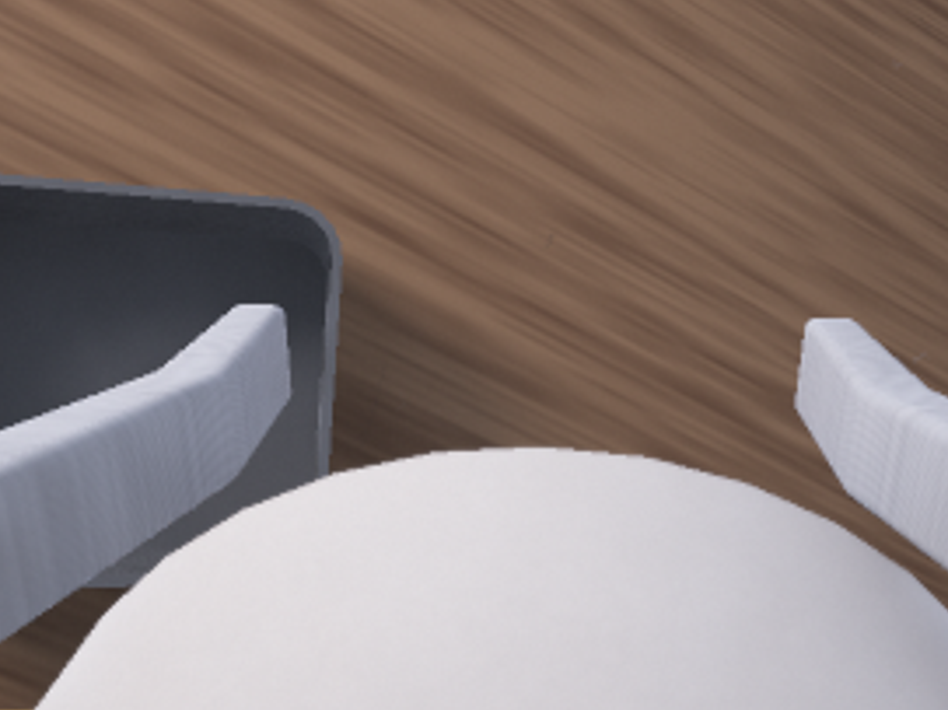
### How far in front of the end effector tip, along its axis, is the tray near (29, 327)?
74 millimeters

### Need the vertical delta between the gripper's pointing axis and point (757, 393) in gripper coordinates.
Down 73 millimeters

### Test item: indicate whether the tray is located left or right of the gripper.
Left

